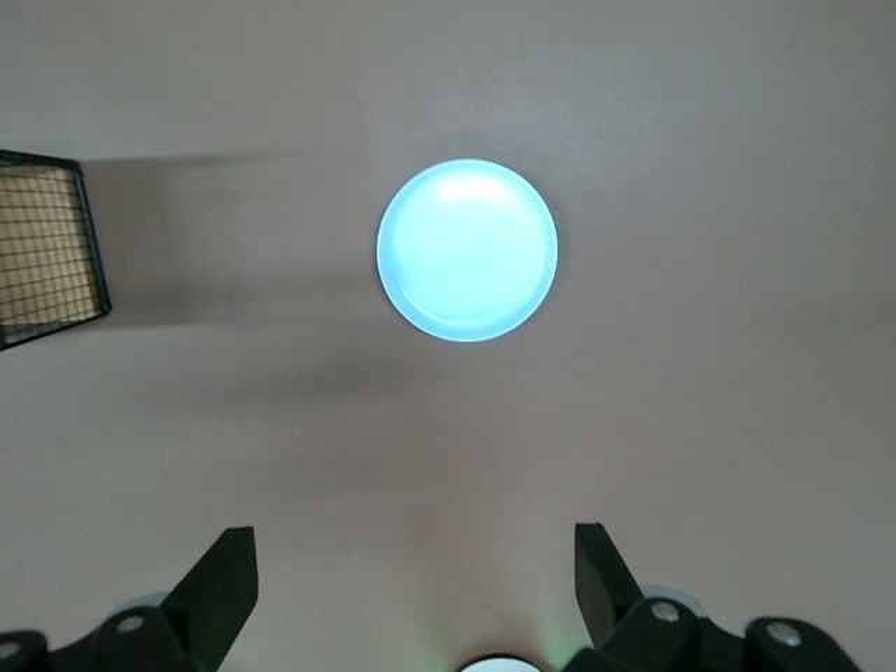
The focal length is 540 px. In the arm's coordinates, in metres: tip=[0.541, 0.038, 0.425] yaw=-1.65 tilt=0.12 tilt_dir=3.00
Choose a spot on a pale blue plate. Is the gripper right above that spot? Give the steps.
Pale blue plate: pixel (468, 234)
Going straight down, the gripper lands at: (439, 300)
Offset right in the picture: about 0.031 m
Offset up in the picture: about 0.070 m
Picture right, in the arm's axes = (cos(yaw), sin(yaw)) = (cos(-1.65), sin(-1.65)) = (-0.079, -0.997)
Picture up, in the arm's axes = (-sin(yaw), cos(yaw)) = (0.997, -0.079)
Move = offset right * picture right + offset up * picture up = 0.031 * (-0.079, -0.997) + 0.070 * (0.997, -0.079) = (0.067, -0.036) m
New position = tip + move = (0.541, 0.038) + (0.067, -0.036) = (0.608, 0.002) m
Distance to move = sqrt(0.067^2 + (-0.036)^2) = 0.076 m
Lined up (within 0.02 m)? 0.076 >= 0.02, so no
